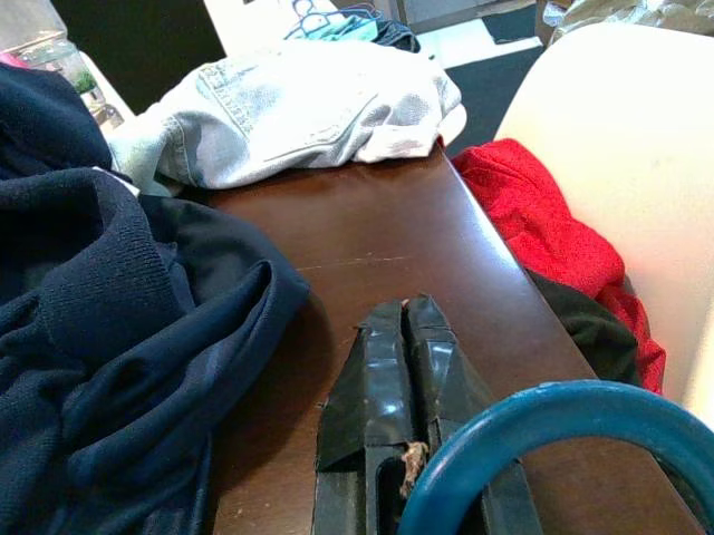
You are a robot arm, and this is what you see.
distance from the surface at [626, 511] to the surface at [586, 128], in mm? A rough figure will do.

244

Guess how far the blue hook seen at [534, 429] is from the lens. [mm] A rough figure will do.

58

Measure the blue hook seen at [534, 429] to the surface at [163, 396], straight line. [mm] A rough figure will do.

119

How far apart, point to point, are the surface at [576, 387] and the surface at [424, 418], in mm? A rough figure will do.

21

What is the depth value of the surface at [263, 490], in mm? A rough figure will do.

144

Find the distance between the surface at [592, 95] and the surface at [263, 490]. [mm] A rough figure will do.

292

